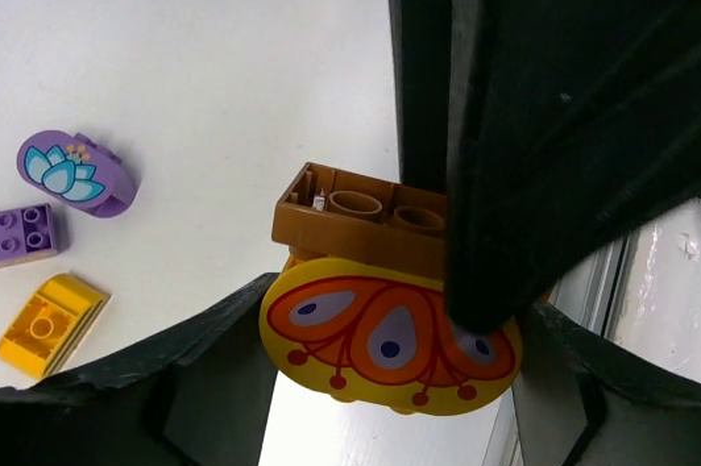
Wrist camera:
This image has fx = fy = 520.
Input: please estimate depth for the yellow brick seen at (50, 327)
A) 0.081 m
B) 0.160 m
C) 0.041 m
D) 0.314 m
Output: D
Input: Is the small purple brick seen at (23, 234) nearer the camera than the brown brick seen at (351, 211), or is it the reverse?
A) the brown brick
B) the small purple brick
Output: A
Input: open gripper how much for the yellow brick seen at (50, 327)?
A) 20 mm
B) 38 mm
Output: B
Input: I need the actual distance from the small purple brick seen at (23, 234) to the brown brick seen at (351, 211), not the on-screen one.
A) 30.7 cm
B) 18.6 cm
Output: A
